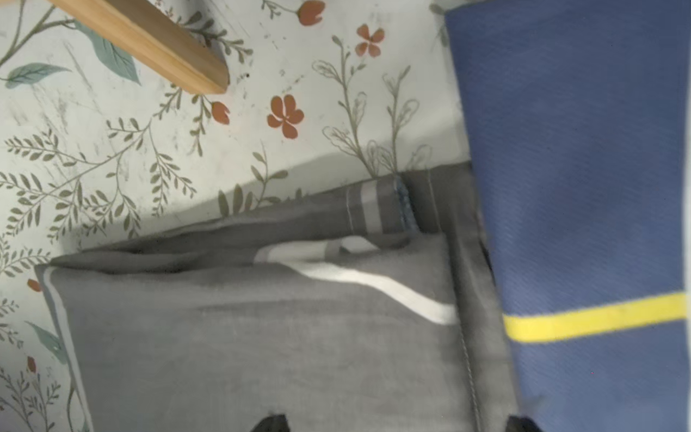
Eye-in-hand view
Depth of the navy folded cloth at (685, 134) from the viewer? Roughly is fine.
10 centimeters
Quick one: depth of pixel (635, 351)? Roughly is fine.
11 centimeters
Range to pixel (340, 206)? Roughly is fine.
14 centimeters
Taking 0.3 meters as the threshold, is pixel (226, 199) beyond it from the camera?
No
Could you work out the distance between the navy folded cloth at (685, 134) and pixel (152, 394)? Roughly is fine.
24 centimeters
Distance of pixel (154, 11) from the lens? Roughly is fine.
14 centimeters
